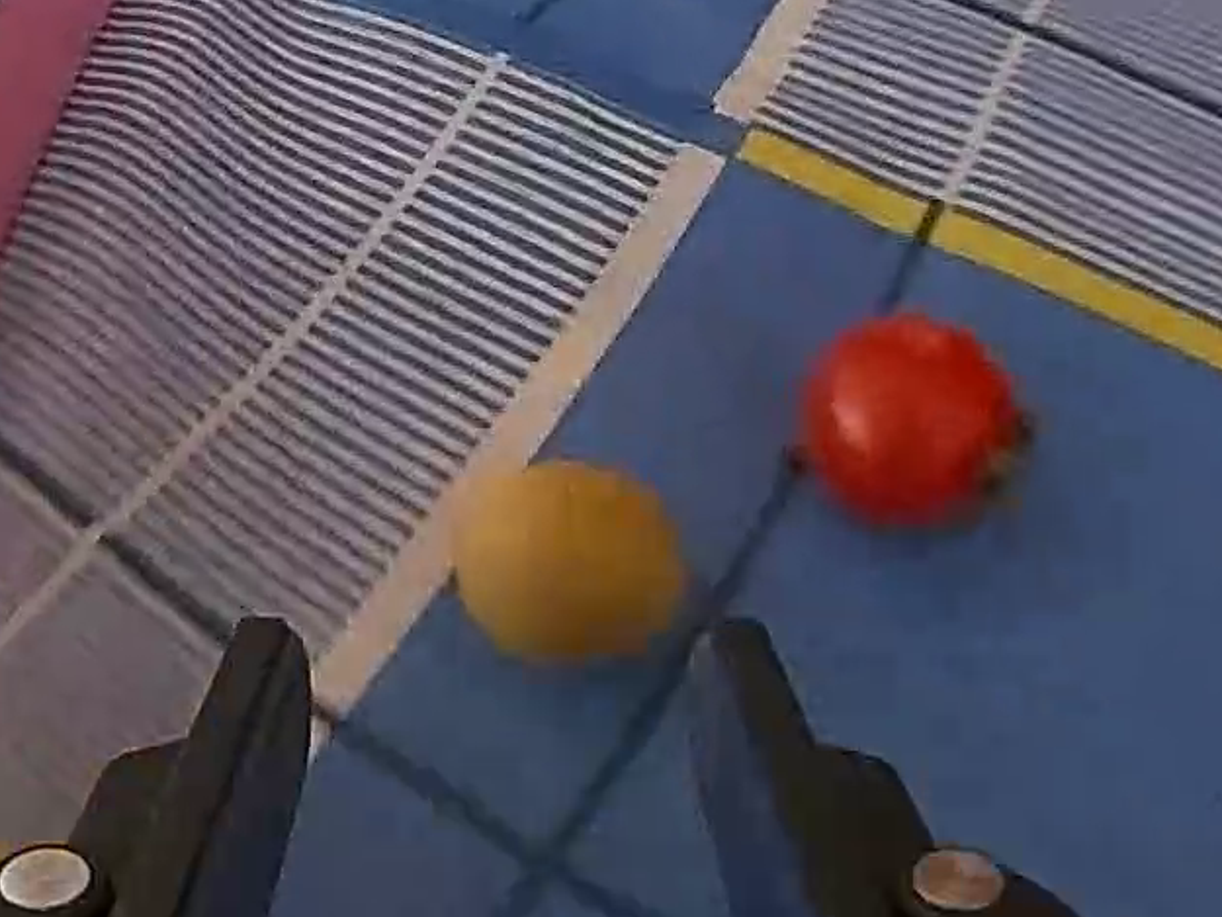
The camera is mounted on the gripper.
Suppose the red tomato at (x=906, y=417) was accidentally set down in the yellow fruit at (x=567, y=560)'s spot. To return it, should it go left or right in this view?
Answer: right
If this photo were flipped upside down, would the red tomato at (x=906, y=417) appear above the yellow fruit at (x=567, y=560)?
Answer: no
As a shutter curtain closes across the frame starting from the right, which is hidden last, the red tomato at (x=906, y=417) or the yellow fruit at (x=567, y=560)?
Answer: the yellow fruit
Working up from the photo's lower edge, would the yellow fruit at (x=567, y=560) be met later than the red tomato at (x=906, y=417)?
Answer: no
